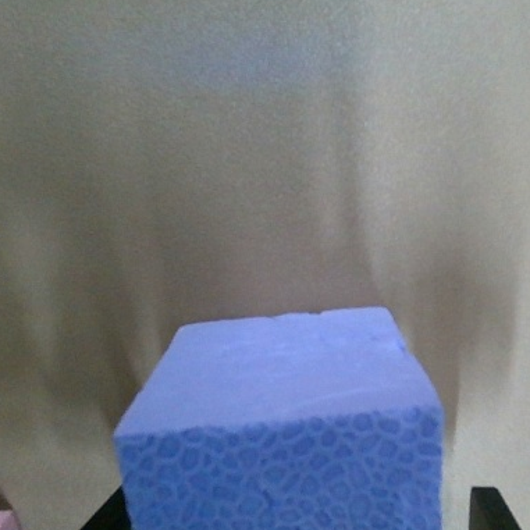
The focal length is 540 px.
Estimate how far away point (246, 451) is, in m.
0.096
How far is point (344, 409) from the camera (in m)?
0.097
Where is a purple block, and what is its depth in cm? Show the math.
Pixel: (278, 440)
Opposite edges: (123, 476), (440, 472)
Apparent size = sqrt((440 - 123)^2 + (476 - 472)^2) = 317 px
True size: about 5.7 cm
Depth = focal length * true size / apparent size = 540 * 5.7 / 317 = 9.7 cm
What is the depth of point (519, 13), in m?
0.137
